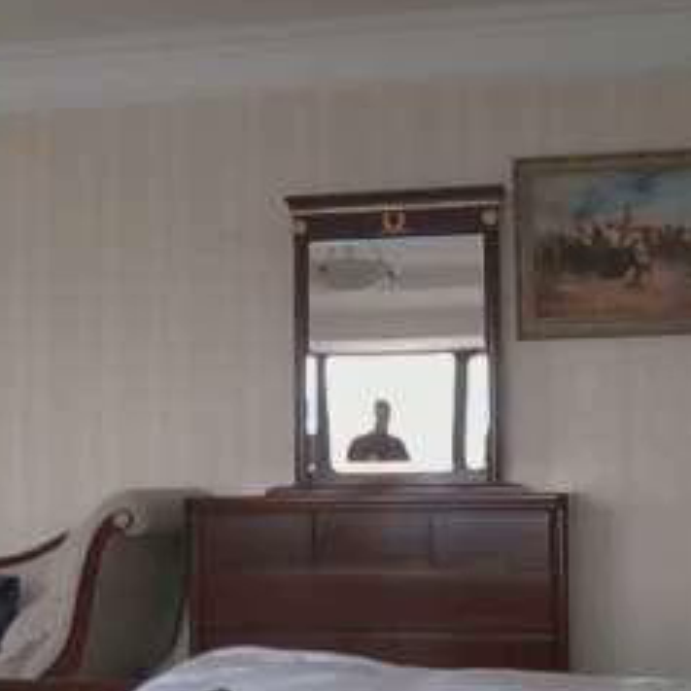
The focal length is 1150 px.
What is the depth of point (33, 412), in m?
4.121
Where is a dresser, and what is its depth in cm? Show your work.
Location: (432, 578)
Edges: (190, 578), (564, 578)
Size in the image = 564 - 190 = 374 px
Actual size ≈ 113.2 cm
Distance from the camera = focal length * actual size / size in the image = 1150 * 113.2 / 374 = 348.1 cm
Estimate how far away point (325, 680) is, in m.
1.721
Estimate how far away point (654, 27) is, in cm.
379.5
